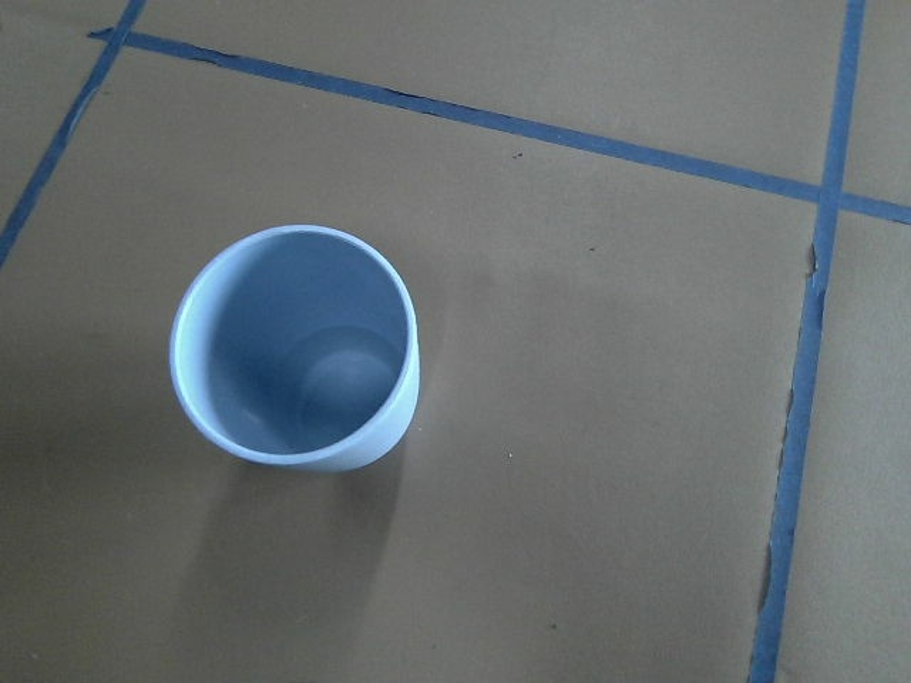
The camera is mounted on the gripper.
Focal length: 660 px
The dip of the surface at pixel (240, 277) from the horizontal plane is 89°.
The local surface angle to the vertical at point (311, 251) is 5°.
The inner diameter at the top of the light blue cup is 75 millimeters.
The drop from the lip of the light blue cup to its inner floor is 95 millimeters.
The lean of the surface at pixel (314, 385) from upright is 81°.
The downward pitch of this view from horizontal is 73°.
